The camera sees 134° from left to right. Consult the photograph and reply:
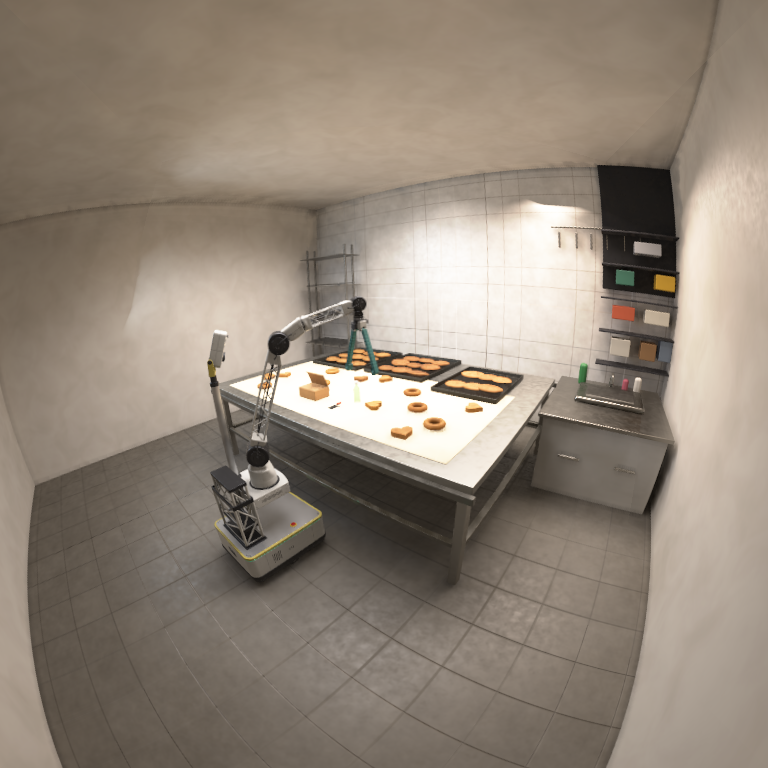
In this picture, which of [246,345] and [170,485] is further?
[246,345]

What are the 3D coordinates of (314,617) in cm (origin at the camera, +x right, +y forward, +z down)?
(-41.0, 156.5, 137.8)

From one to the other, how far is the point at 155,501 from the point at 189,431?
1688 millimetres

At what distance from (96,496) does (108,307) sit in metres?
2.253

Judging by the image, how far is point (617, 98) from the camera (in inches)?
47.01

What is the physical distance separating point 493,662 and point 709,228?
9.664ft

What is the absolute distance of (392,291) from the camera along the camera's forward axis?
4.717 metres

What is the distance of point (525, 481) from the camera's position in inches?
110.62

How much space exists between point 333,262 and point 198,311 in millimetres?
2408

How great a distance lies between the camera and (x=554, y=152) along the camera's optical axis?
239.9cm

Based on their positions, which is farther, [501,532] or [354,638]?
[501,532]

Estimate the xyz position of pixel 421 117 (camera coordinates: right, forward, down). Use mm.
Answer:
(303, 2027, -2154)

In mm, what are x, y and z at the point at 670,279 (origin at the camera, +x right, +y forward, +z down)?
(2811, 2232, -1025)

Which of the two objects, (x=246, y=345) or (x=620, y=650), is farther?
(x=246, y=345)

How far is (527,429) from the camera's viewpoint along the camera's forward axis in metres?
3.846

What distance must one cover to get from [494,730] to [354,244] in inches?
223.68

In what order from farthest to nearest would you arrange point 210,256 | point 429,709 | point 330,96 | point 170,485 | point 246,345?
point 246,345 → point 210,256 → point 170,485 → point 330,96 → point 429,709

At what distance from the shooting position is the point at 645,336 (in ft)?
8.403

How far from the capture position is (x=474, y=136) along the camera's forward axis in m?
2.329

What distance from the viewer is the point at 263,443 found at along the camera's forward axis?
1878 mm

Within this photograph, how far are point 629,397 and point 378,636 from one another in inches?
112.41

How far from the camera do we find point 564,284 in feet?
10.479

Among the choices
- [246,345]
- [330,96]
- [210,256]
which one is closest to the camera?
[330,96]
